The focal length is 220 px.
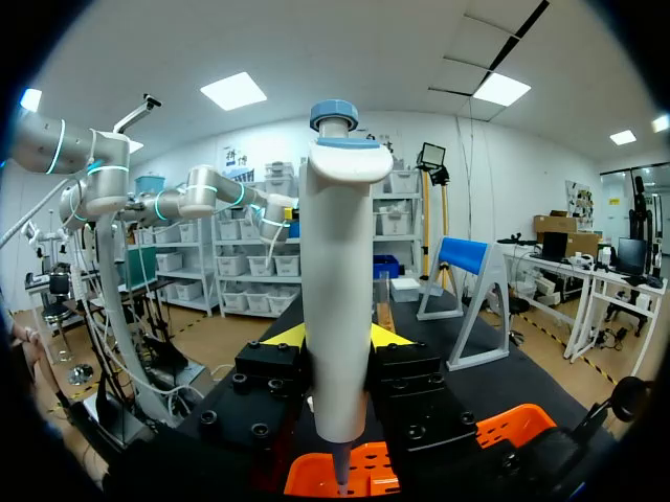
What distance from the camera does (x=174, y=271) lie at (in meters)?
2.541

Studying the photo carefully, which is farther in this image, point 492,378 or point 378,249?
point 378,249

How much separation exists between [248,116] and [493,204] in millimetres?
3592

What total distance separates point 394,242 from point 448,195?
3.133ft

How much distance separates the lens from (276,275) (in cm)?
238.7

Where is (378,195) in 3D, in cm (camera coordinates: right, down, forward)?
(38.9, -49.6, 216.2)

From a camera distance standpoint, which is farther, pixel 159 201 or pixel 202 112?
pixel 202 112

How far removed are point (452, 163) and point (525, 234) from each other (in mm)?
1600

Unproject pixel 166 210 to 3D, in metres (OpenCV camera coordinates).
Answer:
(-0.660, -0.129, 0.648)

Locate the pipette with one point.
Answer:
(337, 302)

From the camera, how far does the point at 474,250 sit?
1.374 ft

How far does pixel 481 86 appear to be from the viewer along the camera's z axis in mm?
1593

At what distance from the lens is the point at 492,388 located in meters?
0.273

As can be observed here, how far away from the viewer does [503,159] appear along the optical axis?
2.426m

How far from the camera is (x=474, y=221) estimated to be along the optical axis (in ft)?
8.368

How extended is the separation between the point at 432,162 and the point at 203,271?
9.381ft

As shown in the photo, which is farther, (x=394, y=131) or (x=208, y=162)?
(x=208, y=162)

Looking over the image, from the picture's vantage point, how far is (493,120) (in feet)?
7.644
